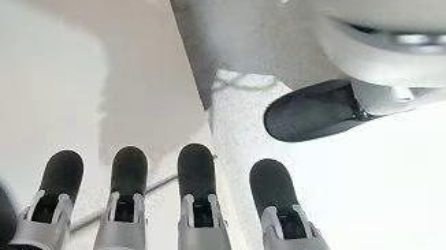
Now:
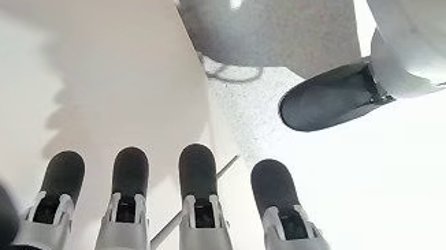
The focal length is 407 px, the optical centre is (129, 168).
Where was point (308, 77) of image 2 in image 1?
[295, 88]
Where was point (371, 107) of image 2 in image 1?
[353, 123]
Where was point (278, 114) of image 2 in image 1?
[262, 122]
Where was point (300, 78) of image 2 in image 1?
[287, 88]
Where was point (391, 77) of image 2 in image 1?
[369, 93]
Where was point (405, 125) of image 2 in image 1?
[384, 144]
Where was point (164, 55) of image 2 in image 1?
[149, 48]
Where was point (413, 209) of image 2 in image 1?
[384, 229]
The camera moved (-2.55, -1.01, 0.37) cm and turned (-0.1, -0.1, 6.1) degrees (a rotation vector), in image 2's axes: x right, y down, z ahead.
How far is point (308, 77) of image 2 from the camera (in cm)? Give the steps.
In image 1: (295, 88)
Lens distortion: small
With the camera's turn undone = (295, 88) rotated by (0.1, 0.1, -6.1) degrees = (286, 70)
Parallax in x = 286 − 308 = -22 px
Pixels from centre = 286 − 129 = 157 px
Depth = (focal length × move right − pixels from centre × move ahead) / parallax = (407 × (-2.55) − 157 × 0.37) / (-22) = (-1037.85 − 58.09) / (-22) = -1095.94 / (-22) = 49.8 cm
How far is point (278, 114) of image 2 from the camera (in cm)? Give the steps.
In image 1: (262, 122)
Lens distortion: small
With the camera's turn undone = (262, 122) rotated by (0.1, 0.1, -6.1) degrees = (257, 107)
Parallax in x = 257 − 278 = -21 px
Pixels from centre = 257 − 129 = 128 px
Depth = (focal length × move right − pixels from centre × move ahead) / parallax = (407 × (-2.55) − 128 × 0.37) / (-21) = (-1037.85 − 47.36) / (-21) = -1085.21 / (-21) = 51.7 cm
